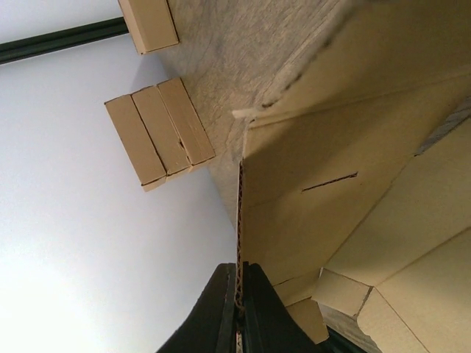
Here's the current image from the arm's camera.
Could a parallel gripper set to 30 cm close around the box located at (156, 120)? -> Yes
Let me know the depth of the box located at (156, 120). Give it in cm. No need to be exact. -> 57
